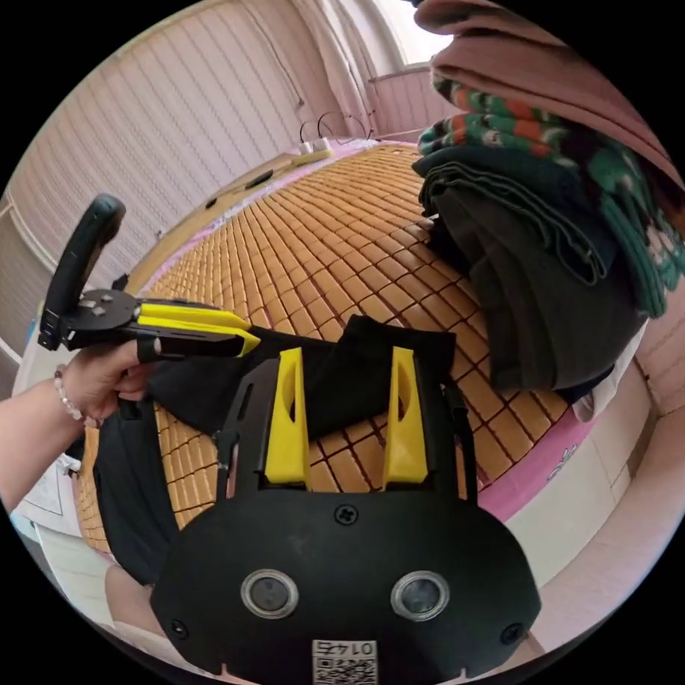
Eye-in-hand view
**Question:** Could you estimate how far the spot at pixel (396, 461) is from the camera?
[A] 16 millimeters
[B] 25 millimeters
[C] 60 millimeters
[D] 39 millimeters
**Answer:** C

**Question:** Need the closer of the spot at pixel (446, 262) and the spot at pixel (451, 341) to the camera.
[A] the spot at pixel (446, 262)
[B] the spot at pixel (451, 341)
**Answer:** B

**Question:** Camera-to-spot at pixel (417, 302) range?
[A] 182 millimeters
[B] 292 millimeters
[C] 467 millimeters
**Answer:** A

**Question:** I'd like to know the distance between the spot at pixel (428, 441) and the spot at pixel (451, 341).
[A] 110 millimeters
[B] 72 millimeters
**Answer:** A

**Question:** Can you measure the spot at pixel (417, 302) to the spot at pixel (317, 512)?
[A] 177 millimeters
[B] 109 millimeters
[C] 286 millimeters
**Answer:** A

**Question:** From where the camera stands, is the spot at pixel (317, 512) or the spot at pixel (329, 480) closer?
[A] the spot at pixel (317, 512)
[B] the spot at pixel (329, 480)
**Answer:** A

